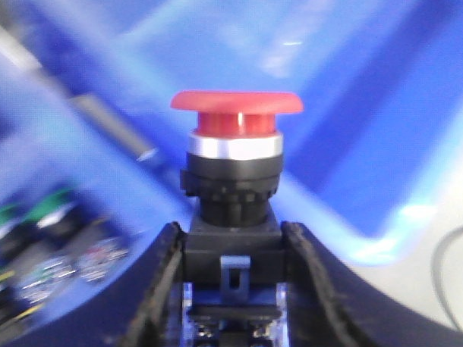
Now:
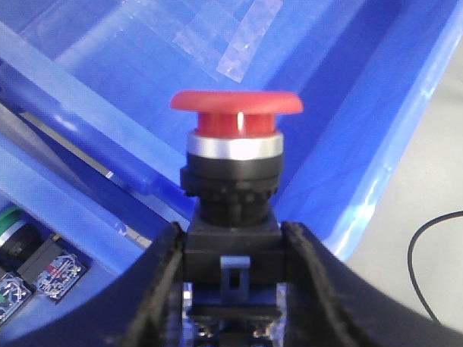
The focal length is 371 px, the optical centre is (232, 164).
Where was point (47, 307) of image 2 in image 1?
[86, 288]
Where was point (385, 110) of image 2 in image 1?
[435, 110]
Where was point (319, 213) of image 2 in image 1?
[365, 210]
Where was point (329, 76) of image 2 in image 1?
[367, 76]
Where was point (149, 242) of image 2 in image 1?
hidden
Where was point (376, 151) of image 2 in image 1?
[429, 151]
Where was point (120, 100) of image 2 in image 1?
hidden
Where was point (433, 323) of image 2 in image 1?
on the gripper
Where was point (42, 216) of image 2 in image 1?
[109, 195]
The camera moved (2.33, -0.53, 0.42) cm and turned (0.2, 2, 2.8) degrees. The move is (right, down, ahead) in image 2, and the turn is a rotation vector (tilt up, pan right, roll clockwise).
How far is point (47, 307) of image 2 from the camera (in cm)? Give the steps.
Match in image 1: (86, 288)
Lens distortion: small
With the camera's turn undone = (86, 288) rotated by (-0.2, -2, -2.8) degrees = (77, 299)
Shift in x = 77 - 47 = 30 px
Pixels from centre = 77 - 232 = -155 px
Depth = (focal length × move right - pixels from centre × move ahead) / shift = (371 × 2.33 - (-155) × 0.42) / 30 = (864.43 - (-65.1)) / 30 = 929.53 / 30 = 31.0 cm
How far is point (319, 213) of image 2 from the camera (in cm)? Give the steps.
Match in image 1: (365, 210)
Lens distortion: small
With the camera's turn undone = (365, 210) rotated by (-0.2, -2, -2.8) degrees = (353, 205)
Shift in x = 353 - 319 = 34 px
Pixels from centre = 353 - 232 = 121 px
Depth = (focal length × move right - pixels from centre × move ahead) / shift = (371 × 2.33 - 121 × 0.42) / 34 = (864.43 - 50.82) / 34 = 813.61 / 34 = 23.9 cm
